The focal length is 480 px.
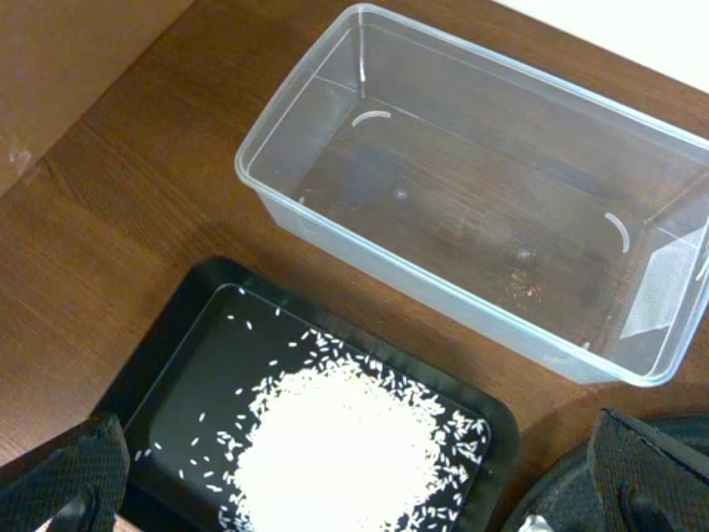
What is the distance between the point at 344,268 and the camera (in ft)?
1.357

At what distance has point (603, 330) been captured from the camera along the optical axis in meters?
0.385

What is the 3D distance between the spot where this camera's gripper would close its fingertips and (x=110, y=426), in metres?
0.047

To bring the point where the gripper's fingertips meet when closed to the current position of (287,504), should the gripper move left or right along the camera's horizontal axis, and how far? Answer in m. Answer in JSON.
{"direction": "left", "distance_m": 0.049}

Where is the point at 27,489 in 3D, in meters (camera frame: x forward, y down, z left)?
(0.069, 0.032, 0.047)

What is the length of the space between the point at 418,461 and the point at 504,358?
0.105 meters

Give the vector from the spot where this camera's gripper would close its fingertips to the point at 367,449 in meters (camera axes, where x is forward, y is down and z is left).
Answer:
(0.264, 0.104, -0.009)

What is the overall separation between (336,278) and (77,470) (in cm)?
33.3

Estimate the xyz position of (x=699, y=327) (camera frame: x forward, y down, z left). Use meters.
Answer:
(0.385, 0.050, -0.283)

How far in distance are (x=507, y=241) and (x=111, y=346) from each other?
345mm

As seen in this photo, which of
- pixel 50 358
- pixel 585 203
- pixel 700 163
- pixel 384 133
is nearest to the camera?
pixel 700 163

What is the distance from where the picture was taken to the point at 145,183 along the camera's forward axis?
451mm

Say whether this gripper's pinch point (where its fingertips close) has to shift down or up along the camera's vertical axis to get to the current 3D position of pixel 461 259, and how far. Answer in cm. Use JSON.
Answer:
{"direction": "up", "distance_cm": 4.0}

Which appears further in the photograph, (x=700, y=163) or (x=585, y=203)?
(x=585, y=203)

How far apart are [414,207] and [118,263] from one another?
0.266 meters

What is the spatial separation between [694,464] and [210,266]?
35.8cm

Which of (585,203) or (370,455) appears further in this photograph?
(585,203)

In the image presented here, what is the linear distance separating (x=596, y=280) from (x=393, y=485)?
0.236 m

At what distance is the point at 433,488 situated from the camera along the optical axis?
1.144ft

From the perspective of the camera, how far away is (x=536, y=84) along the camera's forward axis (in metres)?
0.361

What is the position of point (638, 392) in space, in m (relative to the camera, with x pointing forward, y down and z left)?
(0.368, 0.099, -0.222)

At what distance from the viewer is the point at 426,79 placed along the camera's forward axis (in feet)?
1.372

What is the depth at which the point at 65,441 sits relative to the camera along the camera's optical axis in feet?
0.260

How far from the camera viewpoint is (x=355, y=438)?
362mm

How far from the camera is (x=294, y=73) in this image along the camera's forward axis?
0.365m

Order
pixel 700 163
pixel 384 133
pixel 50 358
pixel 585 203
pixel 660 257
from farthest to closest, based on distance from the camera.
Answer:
pixel 384 133, pixel 585 203, pixel 50 358, pixel 660 257, pixel 700 163

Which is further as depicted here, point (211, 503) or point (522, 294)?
point (522, 294)
